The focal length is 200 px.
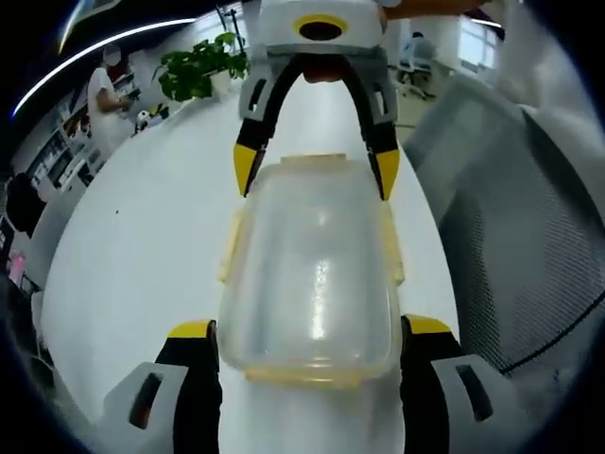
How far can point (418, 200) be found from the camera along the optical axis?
23.5 cm

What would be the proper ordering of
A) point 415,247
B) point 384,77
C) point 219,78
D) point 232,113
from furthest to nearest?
point 219,78 > point 232,113 > point 415,247 > point 384,77

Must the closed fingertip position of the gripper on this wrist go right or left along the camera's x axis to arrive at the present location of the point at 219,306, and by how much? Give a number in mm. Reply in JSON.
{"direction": "left", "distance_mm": 87}

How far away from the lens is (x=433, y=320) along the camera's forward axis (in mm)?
98

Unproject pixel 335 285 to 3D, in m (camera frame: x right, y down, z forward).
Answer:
(0.027, 0.056, 0.188)

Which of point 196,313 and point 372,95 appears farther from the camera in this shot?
point 196,313

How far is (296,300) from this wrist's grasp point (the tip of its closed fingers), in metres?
0.059

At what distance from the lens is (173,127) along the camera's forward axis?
52.9 cm

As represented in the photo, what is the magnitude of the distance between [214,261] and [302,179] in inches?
5.67

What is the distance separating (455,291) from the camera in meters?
0.188

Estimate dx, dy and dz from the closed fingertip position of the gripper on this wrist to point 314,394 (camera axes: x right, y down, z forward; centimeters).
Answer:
(0.8, 9.1, 0.2)

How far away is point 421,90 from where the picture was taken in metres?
2.338

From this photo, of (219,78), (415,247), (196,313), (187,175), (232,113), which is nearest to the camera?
(196,313)

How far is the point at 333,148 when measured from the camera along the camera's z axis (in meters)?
0.312

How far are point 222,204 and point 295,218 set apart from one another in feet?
0.365

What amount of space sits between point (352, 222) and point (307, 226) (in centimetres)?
5.0

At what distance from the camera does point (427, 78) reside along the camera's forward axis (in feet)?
6.909

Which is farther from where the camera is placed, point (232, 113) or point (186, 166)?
point (232, 113)

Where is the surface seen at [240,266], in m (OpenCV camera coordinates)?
(-0.067, 0.038, 0.190)

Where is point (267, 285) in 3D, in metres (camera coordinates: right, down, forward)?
(-0.039, 0.057, 0.191)

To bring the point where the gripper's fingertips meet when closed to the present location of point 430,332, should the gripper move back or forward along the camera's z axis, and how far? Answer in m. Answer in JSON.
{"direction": "back", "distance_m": 0.038}

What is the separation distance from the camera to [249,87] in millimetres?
121

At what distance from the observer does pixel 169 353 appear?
0.068 m

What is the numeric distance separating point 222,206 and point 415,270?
252 millimetres

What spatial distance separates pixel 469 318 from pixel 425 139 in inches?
10.74

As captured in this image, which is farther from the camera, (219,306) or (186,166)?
(186,166)

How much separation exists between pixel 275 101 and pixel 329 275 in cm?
16.4
